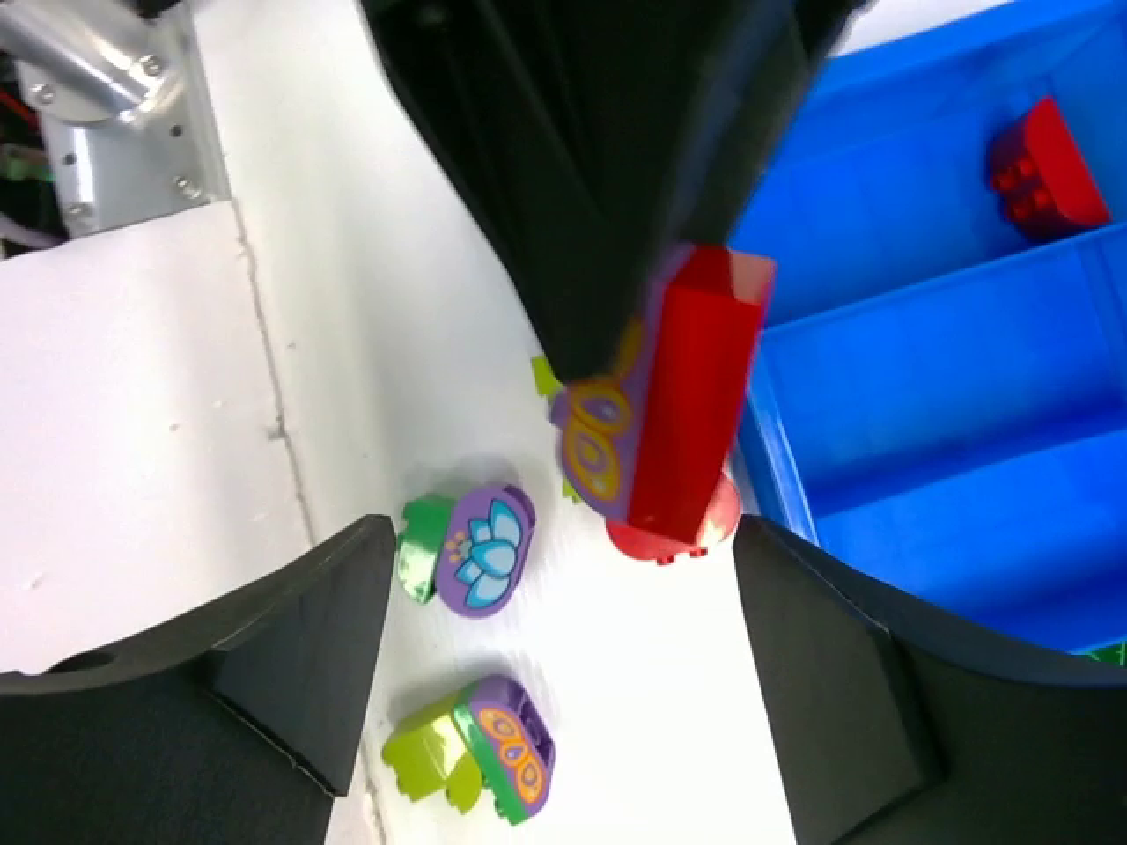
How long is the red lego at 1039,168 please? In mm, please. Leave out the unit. 57
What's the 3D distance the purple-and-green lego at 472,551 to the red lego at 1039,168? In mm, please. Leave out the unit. 310
